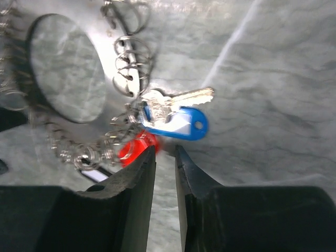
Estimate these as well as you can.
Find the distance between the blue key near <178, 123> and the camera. About 5.5 in.
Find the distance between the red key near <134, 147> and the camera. About 6.4 in.
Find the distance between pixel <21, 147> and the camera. About 9.8 in.
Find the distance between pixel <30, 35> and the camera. About 6.6 in.
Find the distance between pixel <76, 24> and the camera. About 5.7 in.
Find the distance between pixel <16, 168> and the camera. About 10.9 in.
